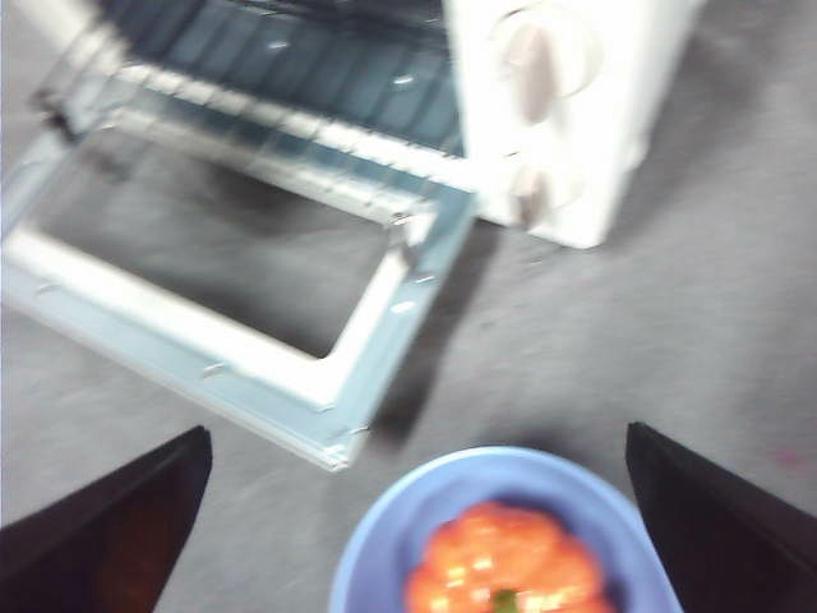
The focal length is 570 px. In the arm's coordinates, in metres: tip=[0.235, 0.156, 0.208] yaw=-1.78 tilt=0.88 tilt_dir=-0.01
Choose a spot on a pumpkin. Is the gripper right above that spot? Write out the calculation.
Pumpkin: pixel (503, 570)
Spot straight below the gripper: (489, 522)
Error right in the image ≈ 0.005 m
Error up in the image ≈ -0.017 m
Image right, in the arm's axes = (cos(yaw), sin(yaw)) = (cos(-1.78), sin(-1.78)) = (-0.208, -0.978)
Image up, in the arm's axes = (-sin(yaw), cos(yaw)) = (0.978, -0.208)
Move = error right · image right + error up · image up = 0.005 · (-0.208, -0.978) + (-0.017) · (0.978, -0.208) = (-0.018, -0.001) m
New position = tip + move = (0.235, 0.156) + (-0.018, -0.001) = (0.217, 0.155) m
Length of the move = √((-0.018)² + (-0.001)²) = 0.018 m
Lined up (within 0.02 m)? 0.018 < 0.02, so yes
